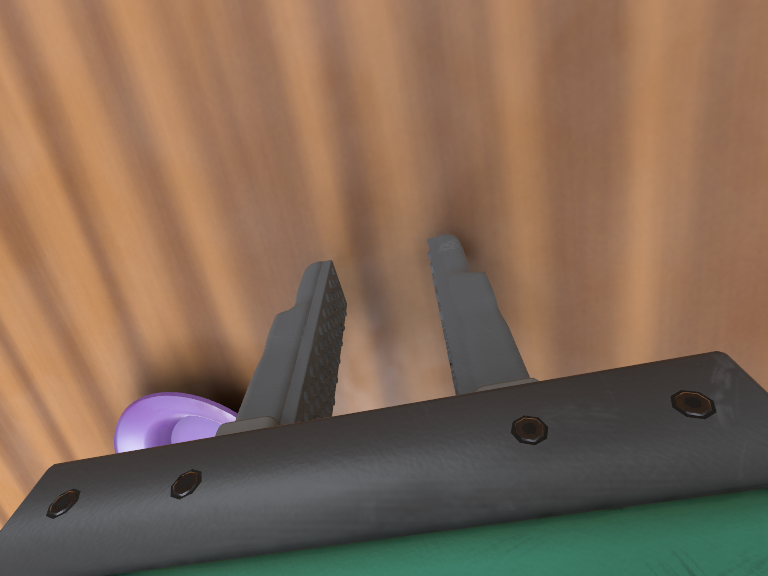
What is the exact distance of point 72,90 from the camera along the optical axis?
16.5 centimetres

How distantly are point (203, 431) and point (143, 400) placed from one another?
0.034m

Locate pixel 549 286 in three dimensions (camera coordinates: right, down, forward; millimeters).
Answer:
(59, -1, 152)

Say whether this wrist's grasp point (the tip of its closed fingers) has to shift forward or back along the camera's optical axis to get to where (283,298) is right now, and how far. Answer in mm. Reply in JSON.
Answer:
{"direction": "forward", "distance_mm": 27}

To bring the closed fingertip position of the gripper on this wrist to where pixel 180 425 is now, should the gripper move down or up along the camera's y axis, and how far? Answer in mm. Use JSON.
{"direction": "down", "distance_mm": 76}

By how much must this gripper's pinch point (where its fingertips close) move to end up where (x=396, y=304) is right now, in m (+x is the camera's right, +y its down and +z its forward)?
(0.004, 0.012, 0.016)

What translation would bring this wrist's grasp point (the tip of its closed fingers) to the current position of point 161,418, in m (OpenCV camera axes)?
(-0.107, 0.068, 0.051)

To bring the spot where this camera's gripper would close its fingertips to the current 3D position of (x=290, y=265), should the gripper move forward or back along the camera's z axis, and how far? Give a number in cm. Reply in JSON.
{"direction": "forward", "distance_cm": 2.0}

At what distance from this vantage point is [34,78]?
16.6cm

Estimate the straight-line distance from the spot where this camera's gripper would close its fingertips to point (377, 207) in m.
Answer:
0.024

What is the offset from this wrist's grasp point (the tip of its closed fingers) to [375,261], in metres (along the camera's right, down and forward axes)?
(-0.004, -0.005, 0.011)

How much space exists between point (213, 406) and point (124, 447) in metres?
0.068

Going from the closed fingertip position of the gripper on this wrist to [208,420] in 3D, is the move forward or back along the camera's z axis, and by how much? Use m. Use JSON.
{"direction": "forward", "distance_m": 0.059}

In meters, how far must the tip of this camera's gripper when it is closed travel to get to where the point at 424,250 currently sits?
0.017

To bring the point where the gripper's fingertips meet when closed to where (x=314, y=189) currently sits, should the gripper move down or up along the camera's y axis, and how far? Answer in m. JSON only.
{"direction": "up", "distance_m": 0.031}

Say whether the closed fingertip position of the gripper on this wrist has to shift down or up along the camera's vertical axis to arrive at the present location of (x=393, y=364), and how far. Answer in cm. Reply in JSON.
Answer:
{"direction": "down", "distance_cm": 3.8}

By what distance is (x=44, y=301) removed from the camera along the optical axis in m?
0.213

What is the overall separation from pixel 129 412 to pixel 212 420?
0.038m

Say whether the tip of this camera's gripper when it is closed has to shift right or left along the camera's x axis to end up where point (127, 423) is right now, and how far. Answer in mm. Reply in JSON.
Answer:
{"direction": "left", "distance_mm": 126}

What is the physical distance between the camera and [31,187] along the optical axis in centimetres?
18.7
